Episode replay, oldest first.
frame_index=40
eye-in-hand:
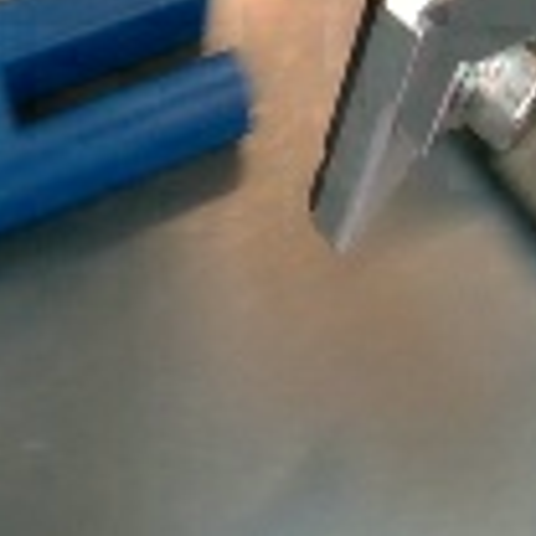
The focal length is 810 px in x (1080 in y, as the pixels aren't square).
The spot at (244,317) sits 168 mm from the camera.
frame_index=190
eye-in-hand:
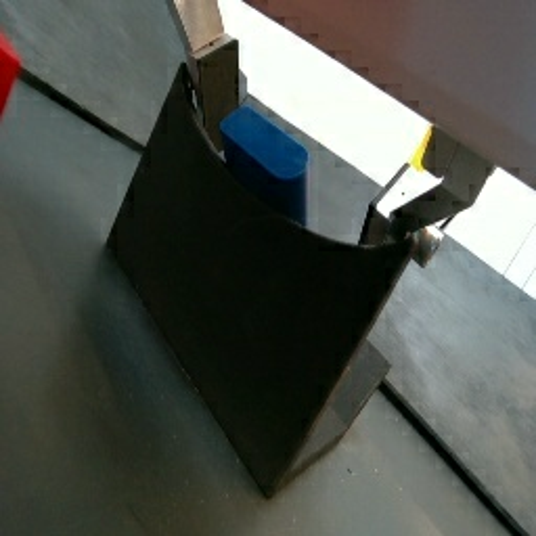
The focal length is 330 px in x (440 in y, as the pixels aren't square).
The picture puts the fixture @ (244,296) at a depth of 118 mm.
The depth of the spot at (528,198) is 457 mm.
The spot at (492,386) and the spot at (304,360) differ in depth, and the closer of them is the spot at (304,360).
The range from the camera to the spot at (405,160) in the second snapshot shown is 538 mm.
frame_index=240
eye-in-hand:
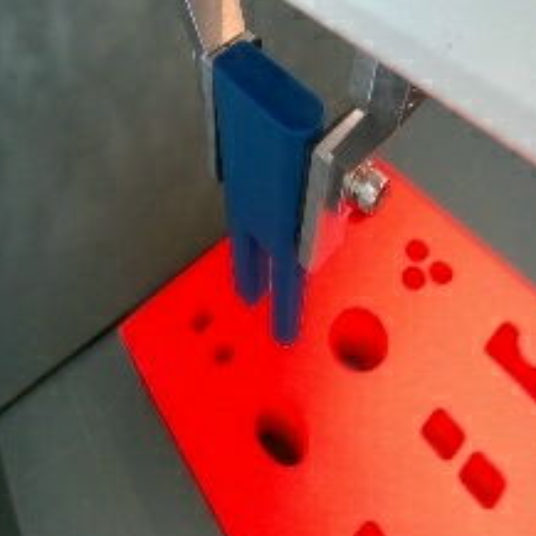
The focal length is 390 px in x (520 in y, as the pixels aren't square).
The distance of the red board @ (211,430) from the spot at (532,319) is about 213 mm.
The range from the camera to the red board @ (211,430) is 223 mm.
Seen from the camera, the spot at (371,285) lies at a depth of 273 mm.
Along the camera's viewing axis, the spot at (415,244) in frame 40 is 181 mm out.
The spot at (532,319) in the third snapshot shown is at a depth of 259 mm.
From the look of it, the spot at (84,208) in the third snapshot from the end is 172 mm from the camera.
